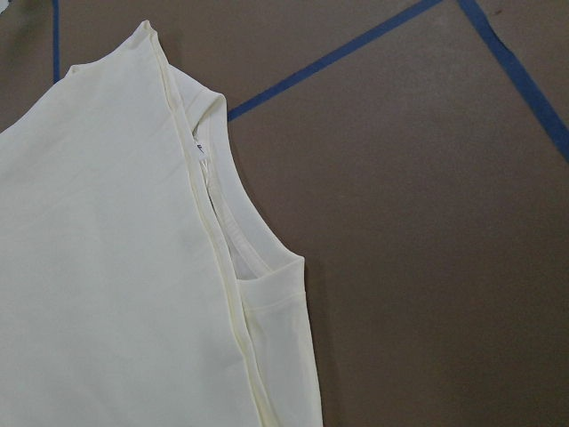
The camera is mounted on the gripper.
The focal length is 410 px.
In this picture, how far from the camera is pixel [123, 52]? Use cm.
44.1
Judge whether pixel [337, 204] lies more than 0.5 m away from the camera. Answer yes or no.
no
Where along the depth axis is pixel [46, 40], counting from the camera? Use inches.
20.7
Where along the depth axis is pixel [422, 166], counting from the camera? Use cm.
26.0
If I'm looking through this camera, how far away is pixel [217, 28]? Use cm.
38.8
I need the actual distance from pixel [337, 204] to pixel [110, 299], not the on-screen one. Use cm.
20.0
